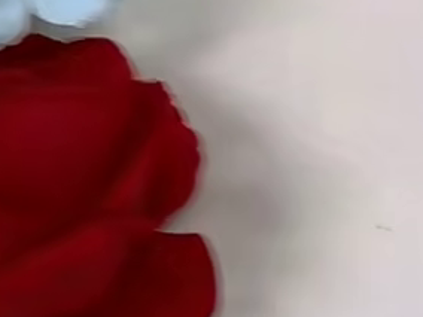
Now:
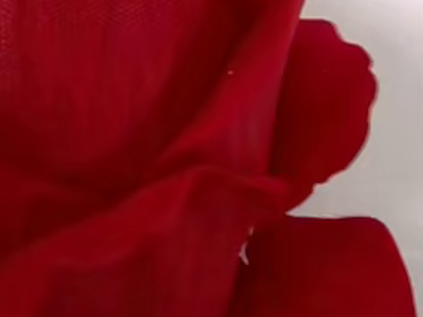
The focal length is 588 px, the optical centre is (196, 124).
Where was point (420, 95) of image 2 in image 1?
[237, 167]
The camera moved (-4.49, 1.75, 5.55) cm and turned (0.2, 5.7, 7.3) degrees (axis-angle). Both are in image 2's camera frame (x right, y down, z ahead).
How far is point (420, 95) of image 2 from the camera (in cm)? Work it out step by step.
Match in image 1: (237, 167)
Lens distortion: small
With the camera's turn undone = (237, 167) rotated by (-0.2, -5.7, -7.3) degrees = (184, 167)
Disparity in x = 184 − 420 = -236 px
Pixels from centre = 184 − 196 = -12 px
Depth = (focal length × move right − pixels from centre × move ahead) / disparity = (588 × (-4.49) − (-12) × 5.55) / (-236) = (-2640.12 − (-66.6)) / (-236) = -2573.52 / (-236) = 10.9 cm
